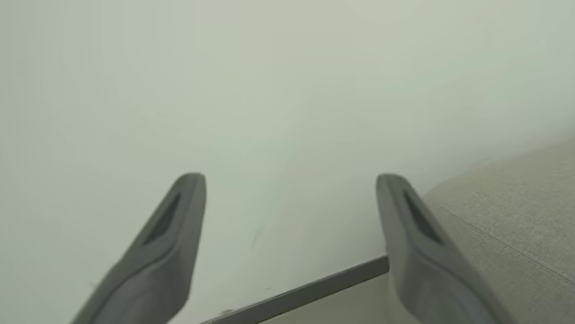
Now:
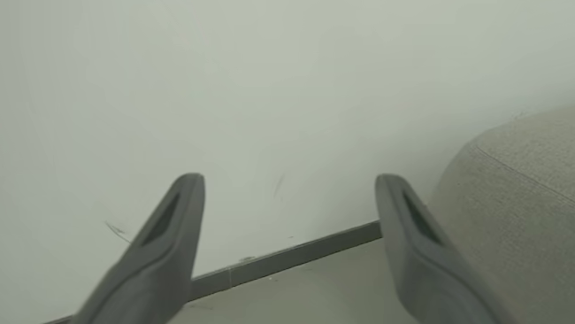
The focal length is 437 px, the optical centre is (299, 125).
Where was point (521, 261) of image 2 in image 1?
hidden
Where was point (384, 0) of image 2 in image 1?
[346, 63]
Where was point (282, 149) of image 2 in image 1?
[258, 203]
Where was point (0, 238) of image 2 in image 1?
out of view
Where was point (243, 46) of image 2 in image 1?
[217, 111]
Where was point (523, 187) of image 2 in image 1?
[471, 235]
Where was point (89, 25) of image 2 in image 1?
[74, 100]
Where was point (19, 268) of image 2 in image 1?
out of view
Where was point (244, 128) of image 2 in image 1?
[220, 186]
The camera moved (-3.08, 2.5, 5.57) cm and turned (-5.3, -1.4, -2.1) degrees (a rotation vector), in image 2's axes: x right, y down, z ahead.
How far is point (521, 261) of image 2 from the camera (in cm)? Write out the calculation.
In image 1: hidden, so can't triangulate
Depth ≈ 48.8 cm
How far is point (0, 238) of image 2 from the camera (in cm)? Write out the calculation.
In image 1: out of view, so can't triangulate
Depth ≈ 59.9 cm
